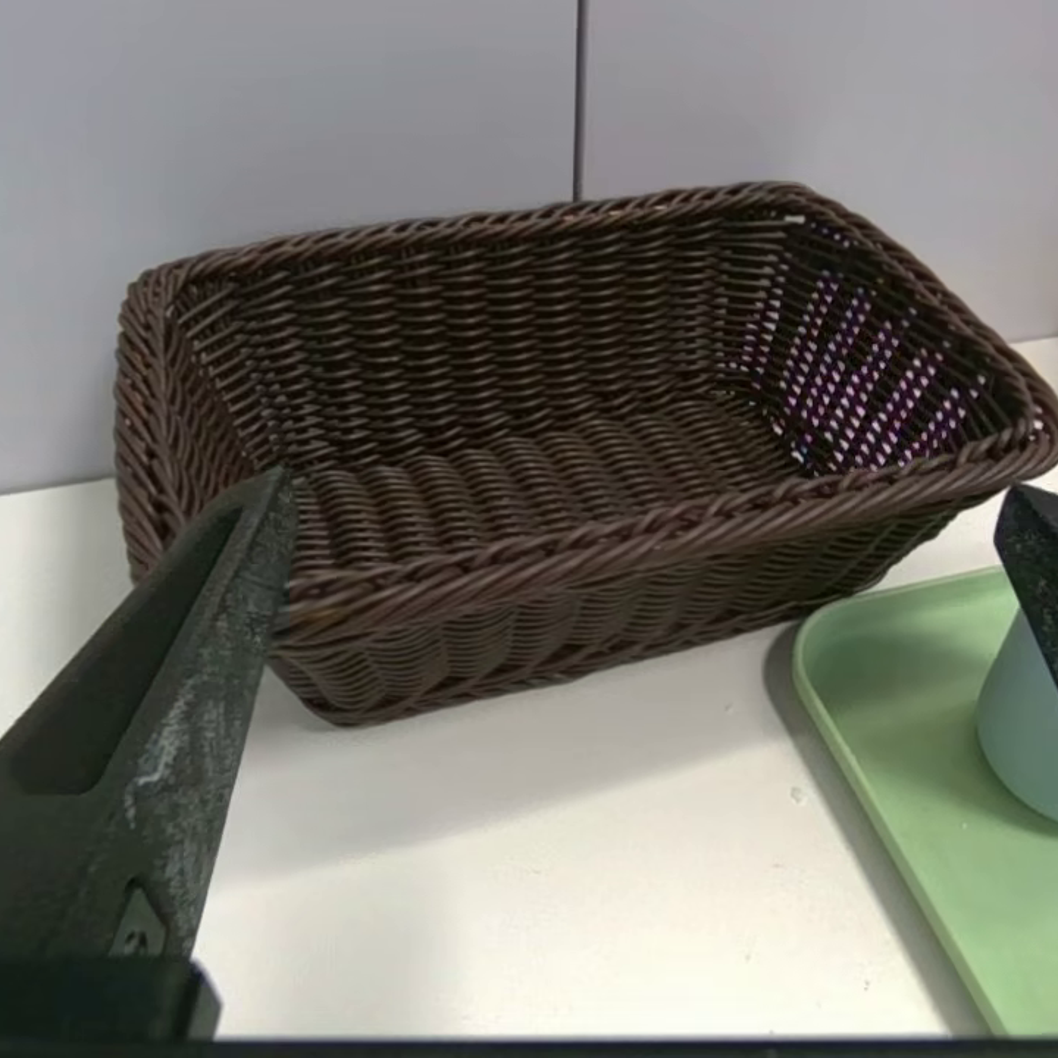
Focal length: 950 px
How long is the dark brown basket near (573, 441) please? Tell me briefly.
=> I make the dark brown basket near (573, 441) about 29.5 cm.
How far does the camera sit from the dark brown basket near (573, 441)? Tell me briefly.
=> Roughly 43.5 cm.
How far away from the viewer does the blue-grey cup near (1035, 728) sit? Tell me briefly.
=> 28.9 cm from the camera.
